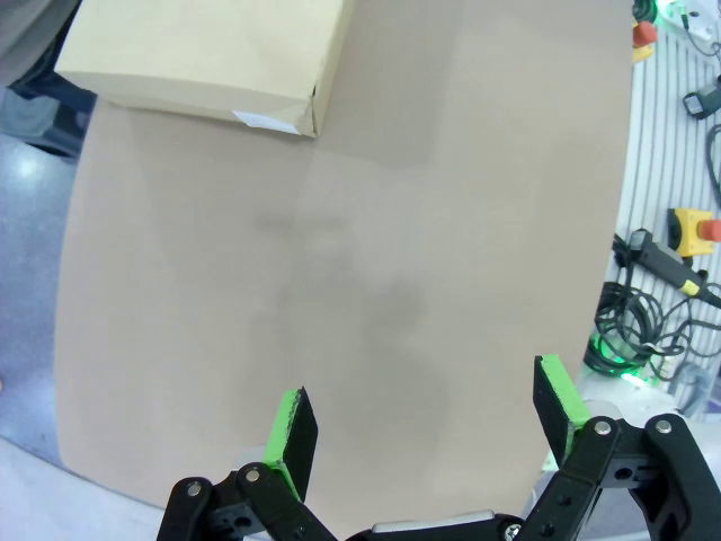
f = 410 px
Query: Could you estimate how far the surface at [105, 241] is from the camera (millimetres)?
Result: 367 mm
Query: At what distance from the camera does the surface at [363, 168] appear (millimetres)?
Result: 383 mm
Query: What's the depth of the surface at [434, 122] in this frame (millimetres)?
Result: 383 mm
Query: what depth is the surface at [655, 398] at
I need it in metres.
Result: 0.460 m
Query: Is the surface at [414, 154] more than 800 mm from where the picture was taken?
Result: nope
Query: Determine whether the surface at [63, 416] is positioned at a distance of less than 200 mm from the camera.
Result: nope
